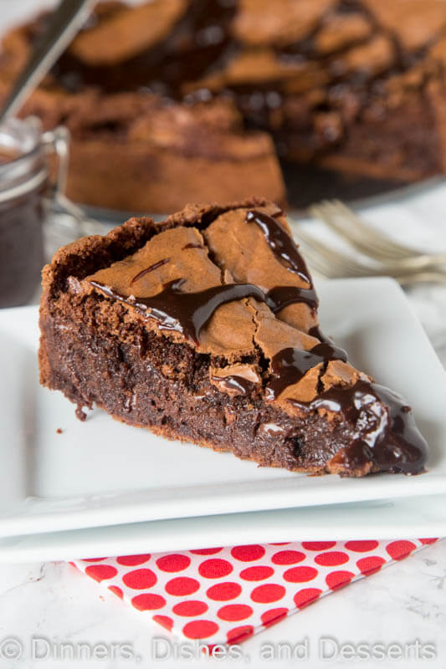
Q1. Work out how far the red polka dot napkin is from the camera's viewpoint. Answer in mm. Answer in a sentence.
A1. It's 365 mm away.

